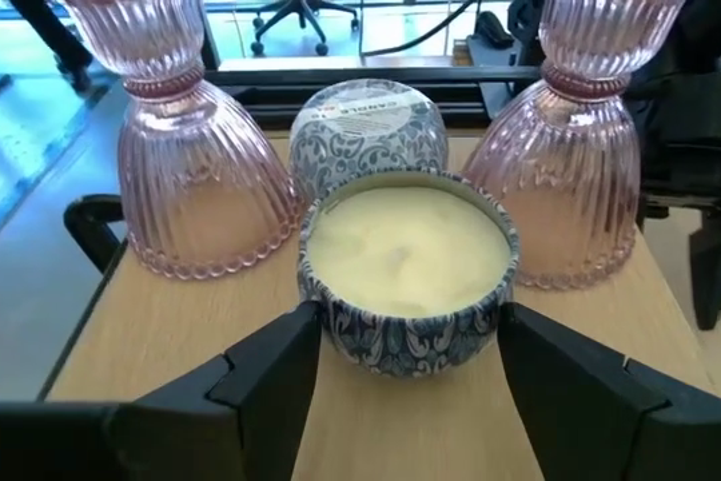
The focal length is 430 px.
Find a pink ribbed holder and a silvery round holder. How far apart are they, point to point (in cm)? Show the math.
Pink ribbed holder: pixel (556, 158), depth ≈ 13.0 cm
Silvery round holder: pixel (401, 346), depth ≈ 9.7 cm
Gap across the image ≈ 7.0 cm
Depth gap = 13.0 - 9.7 = 3.3 cm
Straight-line distance = √(gap across the image² + depth gap²) = √(7.0² + 3.3²) = 7.7 cm
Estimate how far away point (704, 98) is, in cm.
24.1
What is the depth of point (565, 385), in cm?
7.6
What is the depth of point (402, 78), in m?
0.496
